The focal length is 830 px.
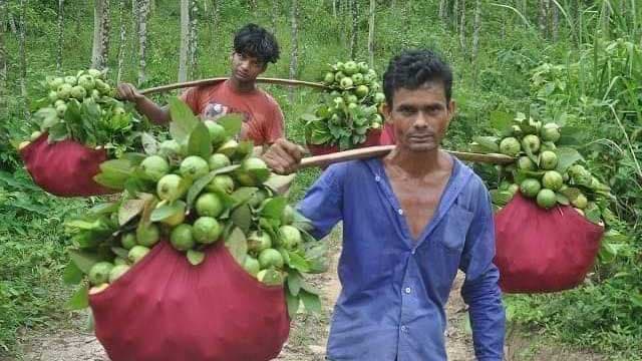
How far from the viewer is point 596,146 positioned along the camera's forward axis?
505 centimetres

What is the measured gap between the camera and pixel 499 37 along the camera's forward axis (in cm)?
2039

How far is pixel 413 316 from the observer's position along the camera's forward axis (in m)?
2.20

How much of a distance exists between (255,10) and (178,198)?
2076 cm

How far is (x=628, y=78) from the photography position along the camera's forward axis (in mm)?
5238

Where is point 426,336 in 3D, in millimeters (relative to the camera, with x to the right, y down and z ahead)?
(284, 419, 2225)

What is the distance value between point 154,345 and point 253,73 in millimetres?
2896

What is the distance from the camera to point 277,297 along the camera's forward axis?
1890mm

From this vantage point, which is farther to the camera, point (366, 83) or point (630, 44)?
point (366, 83)

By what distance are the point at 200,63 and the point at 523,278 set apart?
1485cm

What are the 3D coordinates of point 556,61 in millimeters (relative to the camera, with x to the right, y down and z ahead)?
(2498, -1262, 8805)

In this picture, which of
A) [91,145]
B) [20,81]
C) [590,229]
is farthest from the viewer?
[20,81]

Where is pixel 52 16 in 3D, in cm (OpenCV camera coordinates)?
(-636, -389, 1964)

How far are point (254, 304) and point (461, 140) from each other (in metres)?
8.39

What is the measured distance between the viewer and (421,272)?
2.26 metres

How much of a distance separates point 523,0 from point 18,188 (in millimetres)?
14427

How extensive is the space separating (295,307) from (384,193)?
46 centimetres

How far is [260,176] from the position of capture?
6.61ft

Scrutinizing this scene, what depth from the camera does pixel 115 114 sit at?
4641 millimetres

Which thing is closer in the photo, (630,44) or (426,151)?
(426,151)

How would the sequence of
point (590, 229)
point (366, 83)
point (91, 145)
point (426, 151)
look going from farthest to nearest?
point (366, 83) > point (91, 145) > point (590, 229) > point (426, 151)

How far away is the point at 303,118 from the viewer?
6348mm

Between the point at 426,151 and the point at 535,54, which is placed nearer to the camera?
the point at 426,151
